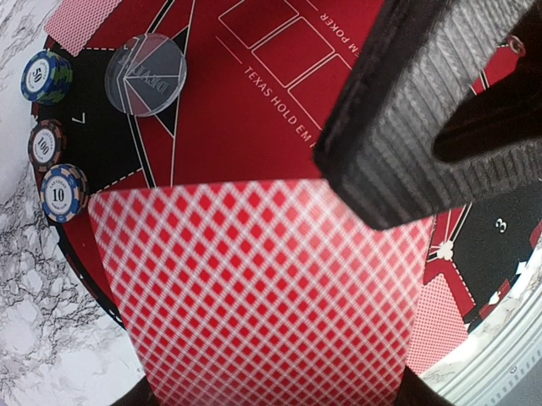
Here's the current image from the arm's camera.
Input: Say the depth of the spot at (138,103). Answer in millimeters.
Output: 169
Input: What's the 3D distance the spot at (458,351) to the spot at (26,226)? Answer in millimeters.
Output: 416
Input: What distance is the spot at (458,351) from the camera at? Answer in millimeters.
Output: 213
